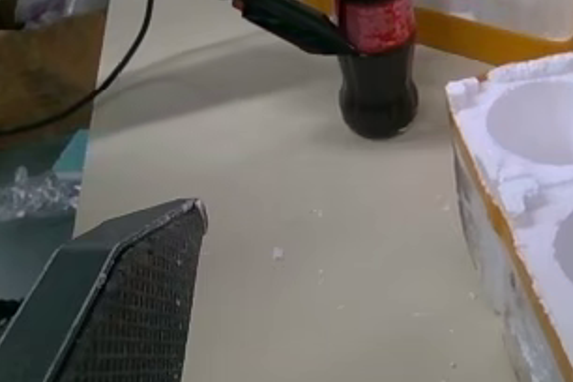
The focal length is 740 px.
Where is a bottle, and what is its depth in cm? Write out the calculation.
Pixel: (379, 96)
Endpoints: (335, 5), (410, 2)
Apparent span = √((410 − 335)² + (5 − 2)²) = 75 px
True span ≈ 4.8 cm
Distance from the camera = focal length × true span ÷ apparent span = 740 × 4.8 ÷ 75 = 47.4 cm
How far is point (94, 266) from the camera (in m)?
0.072
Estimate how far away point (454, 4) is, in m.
0.552
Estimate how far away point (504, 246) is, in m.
0.333
